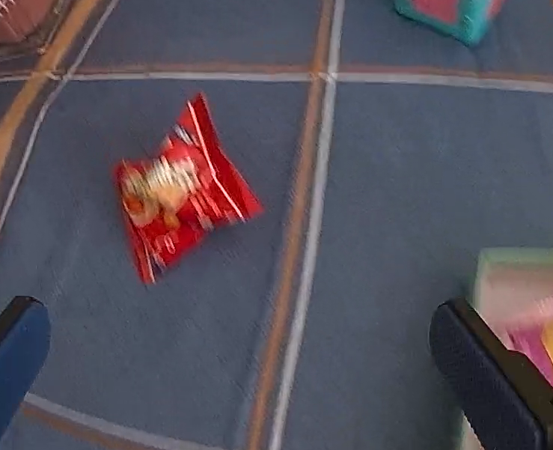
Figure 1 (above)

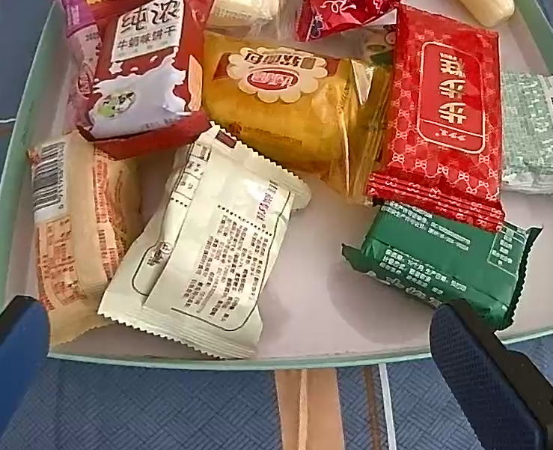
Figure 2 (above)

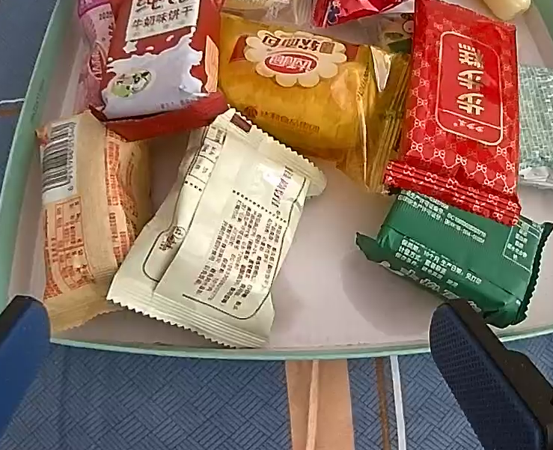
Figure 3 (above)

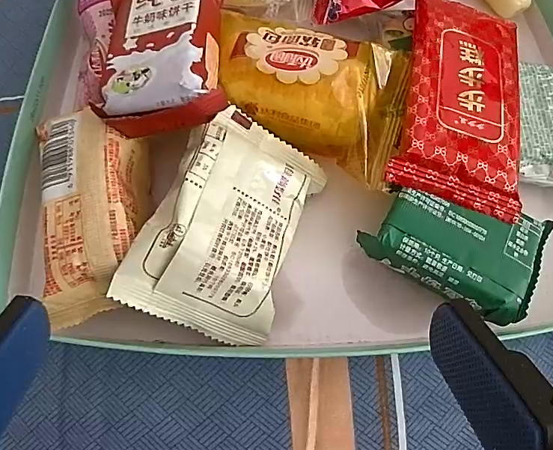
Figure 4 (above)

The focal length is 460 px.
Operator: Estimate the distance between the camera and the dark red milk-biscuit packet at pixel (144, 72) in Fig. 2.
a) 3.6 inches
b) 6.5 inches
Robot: b)
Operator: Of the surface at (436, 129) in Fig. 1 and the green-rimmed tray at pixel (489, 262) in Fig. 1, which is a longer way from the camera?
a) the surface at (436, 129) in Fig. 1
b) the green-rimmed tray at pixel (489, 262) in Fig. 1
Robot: a)
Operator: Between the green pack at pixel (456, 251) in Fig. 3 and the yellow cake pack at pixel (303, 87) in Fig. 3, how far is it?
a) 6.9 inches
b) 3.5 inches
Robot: b)
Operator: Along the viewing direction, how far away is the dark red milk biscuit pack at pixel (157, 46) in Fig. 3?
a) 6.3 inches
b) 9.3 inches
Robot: a)
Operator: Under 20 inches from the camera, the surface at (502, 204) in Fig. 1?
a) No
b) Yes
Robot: b)
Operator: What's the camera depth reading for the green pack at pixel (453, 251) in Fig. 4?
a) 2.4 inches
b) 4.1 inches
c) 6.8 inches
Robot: c)
